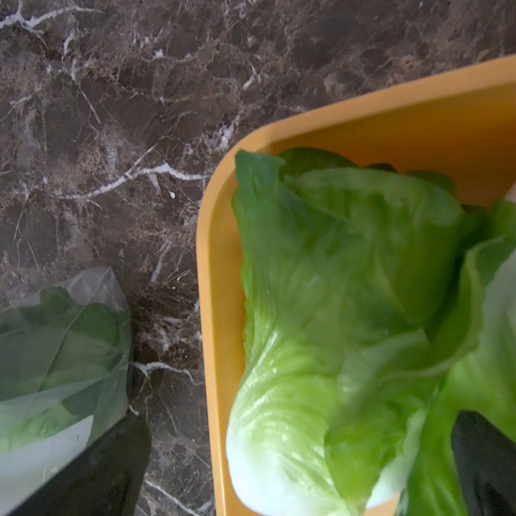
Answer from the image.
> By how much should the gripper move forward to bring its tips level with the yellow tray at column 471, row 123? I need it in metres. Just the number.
0.070
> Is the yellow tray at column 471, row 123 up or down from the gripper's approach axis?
up
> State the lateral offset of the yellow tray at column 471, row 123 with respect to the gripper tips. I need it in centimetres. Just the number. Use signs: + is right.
+6.6
